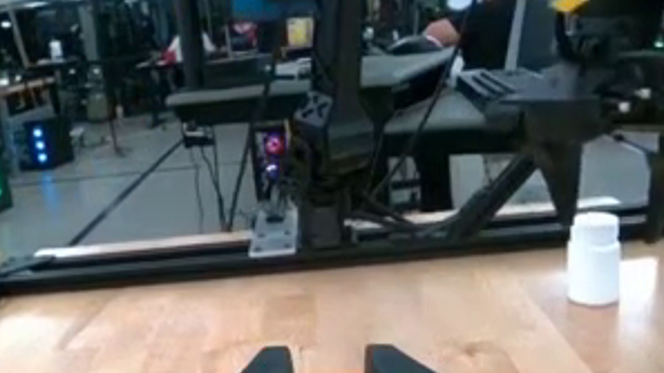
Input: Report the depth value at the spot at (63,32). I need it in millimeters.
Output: 4589 millimeters
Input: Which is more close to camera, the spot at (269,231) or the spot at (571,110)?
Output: the spot at (571,110)
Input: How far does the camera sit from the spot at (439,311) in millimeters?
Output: 627 millimeters
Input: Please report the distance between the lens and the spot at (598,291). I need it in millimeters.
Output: 615 millimeters
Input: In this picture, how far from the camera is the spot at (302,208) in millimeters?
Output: 760 millimeters
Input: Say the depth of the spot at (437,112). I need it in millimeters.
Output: 1219 millimeters
